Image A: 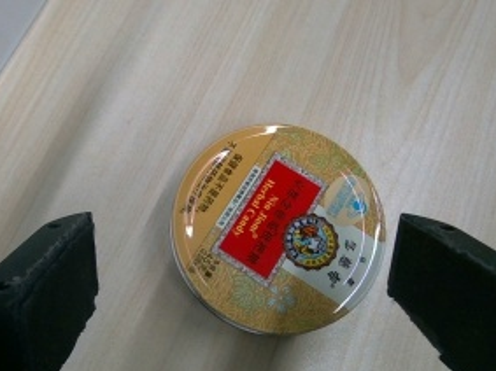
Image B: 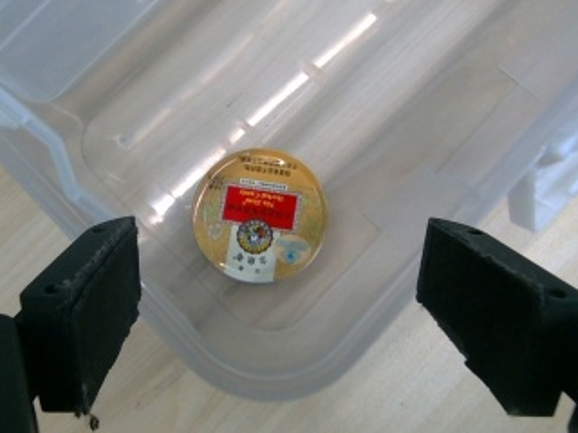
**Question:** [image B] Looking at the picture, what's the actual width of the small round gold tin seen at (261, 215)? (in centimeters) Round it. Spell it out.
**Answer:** seven centimetres

